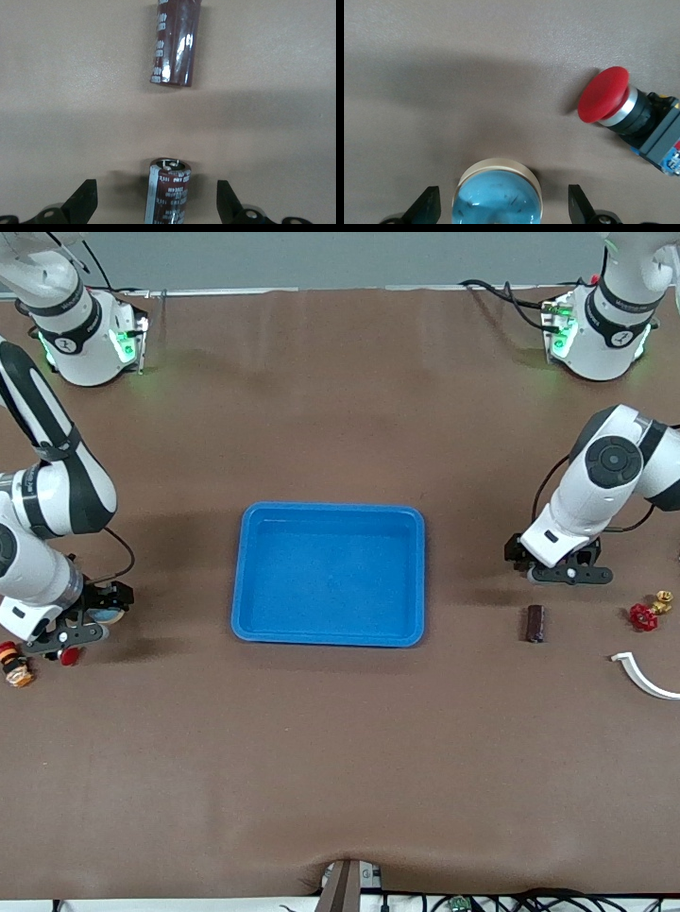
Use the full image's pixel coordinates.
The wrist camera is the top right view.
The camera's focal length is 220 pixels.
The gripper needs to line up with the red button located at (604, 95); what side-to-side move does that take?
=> right: 2.3 inches
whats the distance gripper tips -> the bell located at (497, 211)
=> about 1.4 inches
